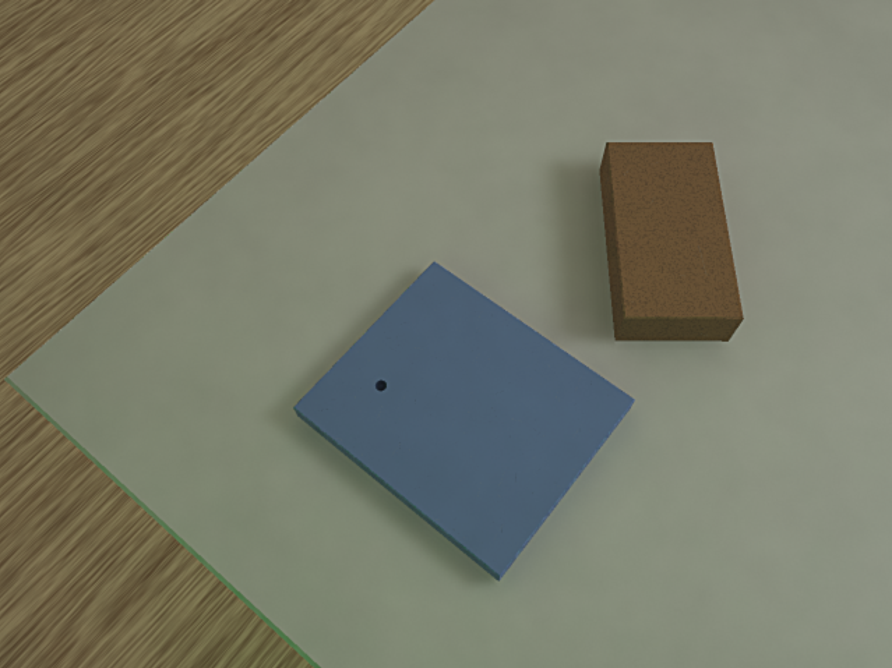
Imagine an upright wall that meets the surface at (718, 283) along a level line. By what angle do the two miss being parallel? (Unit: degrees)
90 deg
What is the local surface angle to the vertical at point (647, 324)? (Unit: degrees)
2 deg
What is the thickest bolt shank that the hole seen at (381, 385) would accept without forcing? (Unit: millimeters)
5 mm
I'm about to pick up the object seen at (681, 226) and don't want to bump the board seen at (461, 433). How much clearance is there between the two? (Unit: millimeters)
25 mm
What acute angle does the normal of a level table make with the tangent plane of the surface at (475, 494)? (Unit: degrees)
90 deg
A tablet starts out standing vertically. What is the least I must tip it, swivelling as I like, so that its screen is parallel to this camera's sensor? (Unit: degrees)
63 deg
